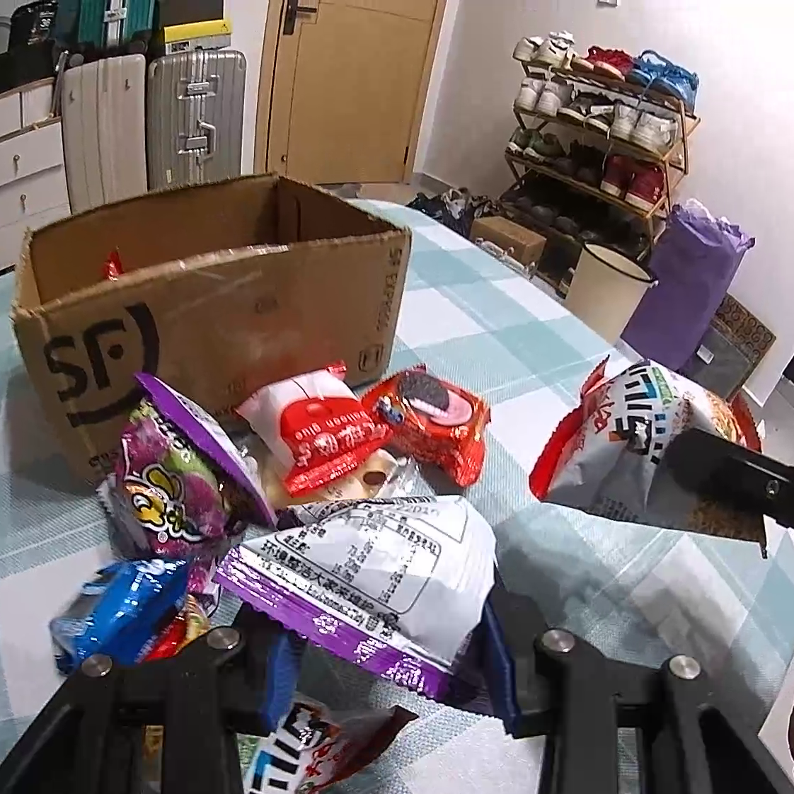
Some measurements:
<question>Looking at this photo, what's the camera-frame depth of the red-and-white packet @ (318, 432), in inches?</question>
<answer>approximately 7.8 in</answer>
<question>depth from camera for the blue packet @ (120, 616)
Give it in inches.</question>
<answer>approximately 4.6 in</answer>
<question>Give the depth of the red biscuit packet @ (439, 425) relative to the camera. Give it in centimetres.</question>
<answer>approximately 23.1 cm</answer>
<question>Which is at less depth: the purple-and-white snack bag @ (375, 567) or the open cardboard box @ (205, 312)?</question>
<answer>the purple-and-white snack bag</answer>
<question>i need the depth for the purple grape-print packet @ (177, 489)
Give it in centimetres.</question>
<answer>approximately 15.3 cm</answer>
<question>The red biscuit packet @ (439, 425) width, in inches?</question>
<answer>approximately 2.8 in</answer>
